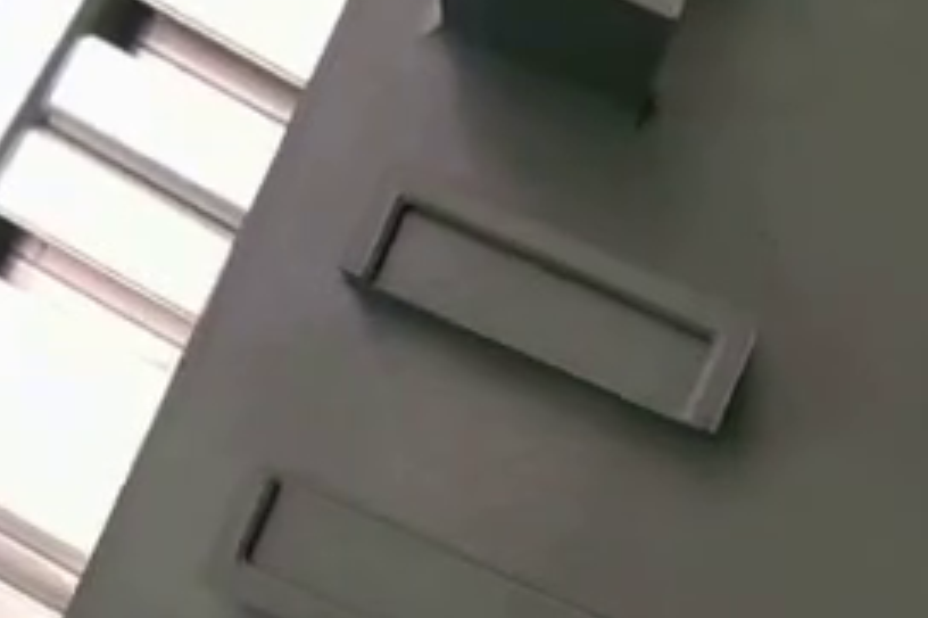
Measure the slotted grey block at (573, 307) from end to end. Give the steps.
Actual size: about 5.6 cm
Edges: (370, 222), (737, 377)
Size in the image = sqrt((737 - 370)^2 + (377 - 222)^2) = 398 px
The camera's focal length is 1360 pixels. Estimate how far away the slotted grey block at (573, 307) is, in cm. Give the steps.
Depth = focal length * actual size / size in the image = 1360 * 5.6 / 398 = 19.1 cm
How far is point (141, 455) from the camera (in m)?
0.200
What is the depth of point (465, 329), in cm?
19.8
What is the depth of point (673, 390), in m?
0.190
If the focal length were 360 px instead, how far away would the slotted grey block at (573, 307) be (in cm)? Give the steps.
Depth = focal length * actual size / size in the image = 360 * 5.6 / 398 = 5.1 cm
